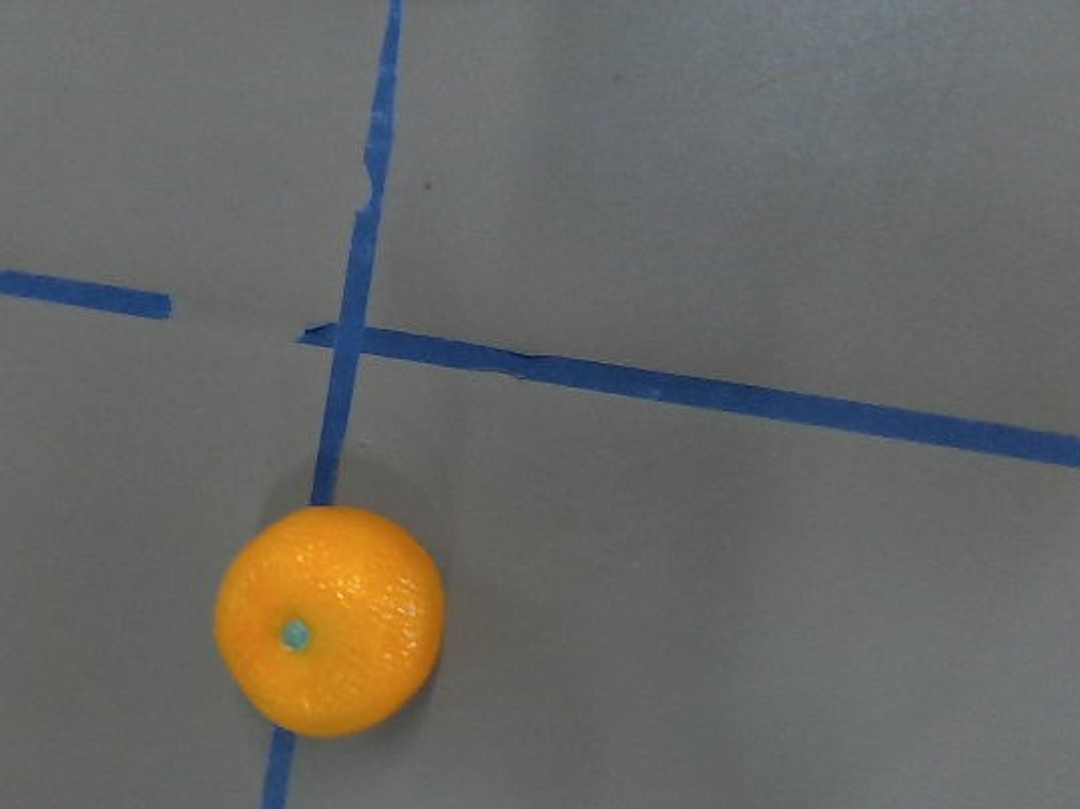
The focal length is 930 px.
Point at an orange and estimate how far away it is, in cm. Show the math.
Location: (332, 603)
Opposite edges: (246, 696), (416, 542)
Size in pixels = sqrt((416 - 246)**2 + (696 - 542)**2) = 229 px
Physical size ~ 7.3 cm
Depth = focal length * physical size / size in pixels = 930 * 7.3 / 229 = 29.6 cm
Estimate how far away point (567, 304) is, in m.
0.321
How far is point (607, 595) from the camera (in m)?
0.323
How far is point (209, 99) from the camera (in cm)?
34.5
